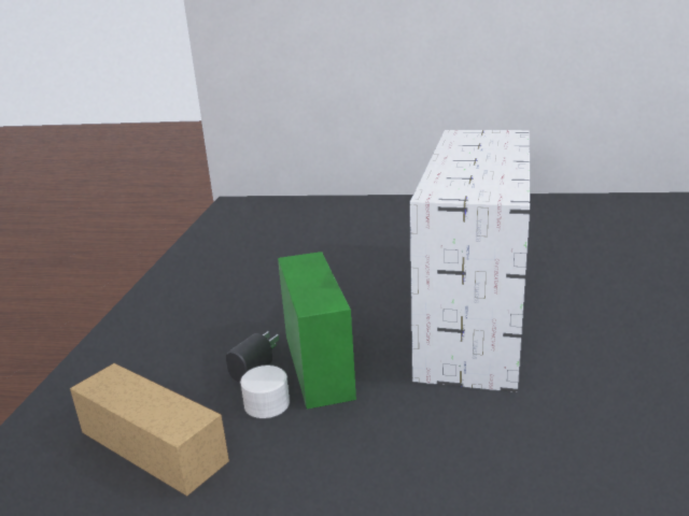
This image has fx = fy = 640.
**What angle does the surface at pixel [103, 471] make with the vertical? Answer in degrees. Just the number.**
90

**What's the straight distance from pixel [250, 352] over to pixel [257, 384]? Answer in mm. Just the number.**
54

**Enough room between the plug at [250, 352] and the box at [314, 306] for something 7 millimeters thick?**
yes

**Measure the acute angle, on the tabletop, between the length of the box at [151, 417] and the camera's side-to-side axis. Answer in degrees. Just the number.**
36

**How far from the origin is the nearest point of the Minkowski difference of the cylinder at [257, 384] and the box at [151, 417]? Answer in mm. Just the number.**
53

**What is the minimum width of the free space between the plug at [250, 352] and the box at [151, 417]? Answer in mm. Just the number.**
85

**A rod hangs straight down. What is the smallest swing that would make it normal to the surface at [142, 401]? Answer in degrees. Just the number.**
0

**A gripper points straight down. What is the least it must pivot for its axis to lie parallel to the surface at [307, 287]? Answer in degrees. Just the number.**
90

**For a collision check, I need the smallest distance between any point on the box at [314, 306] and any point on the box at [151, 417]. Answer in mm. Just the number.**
89

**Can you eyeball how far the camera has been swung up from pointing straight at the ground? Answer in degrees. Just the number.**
66

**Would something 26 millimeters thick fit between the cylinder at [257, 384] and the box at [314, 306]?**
no

